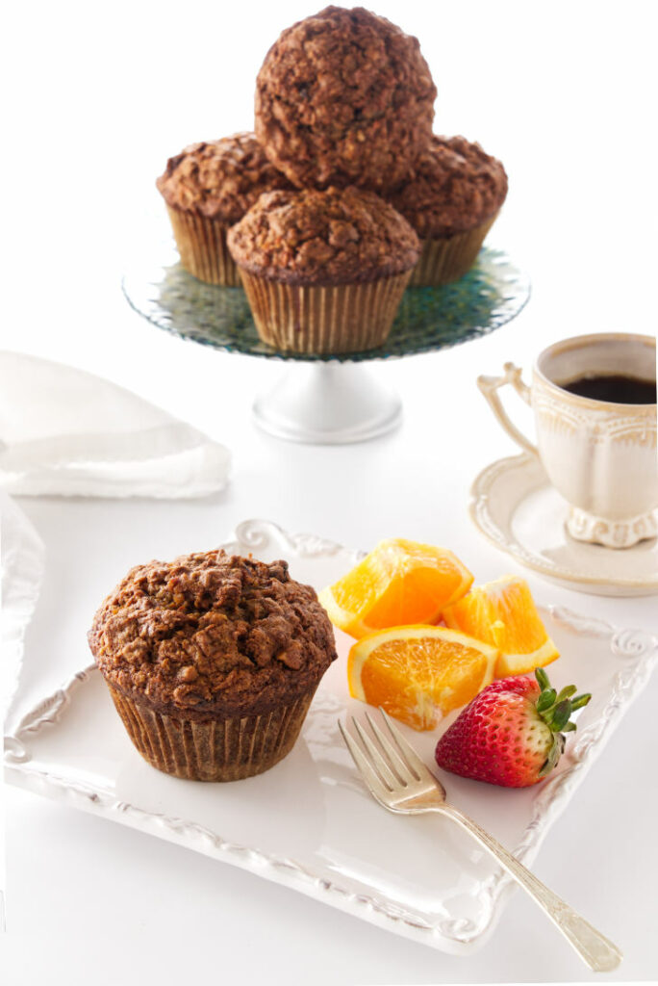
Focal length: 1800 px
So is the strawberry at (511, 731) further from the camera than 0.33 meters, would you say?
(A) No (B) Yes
(B) Yes
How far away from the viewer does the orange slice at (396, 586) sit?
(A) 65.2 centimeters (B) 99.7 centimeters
(A) 65.2 centimeters
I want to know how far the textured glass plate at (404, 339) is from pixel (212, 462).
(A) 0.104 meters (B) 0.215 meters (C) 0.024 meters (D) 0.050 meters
(A) 0.104 meters
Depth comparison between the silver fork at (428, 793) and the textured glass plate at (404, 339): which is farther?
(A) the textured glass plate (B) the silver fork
(A) the textured glass plate
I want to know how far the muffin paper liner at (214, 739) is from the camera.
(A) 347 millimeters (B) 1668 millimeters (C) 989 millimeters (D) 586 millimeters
(D) 586 millimeters
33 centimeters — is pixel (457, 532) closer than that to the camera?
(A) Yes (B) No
(B) No
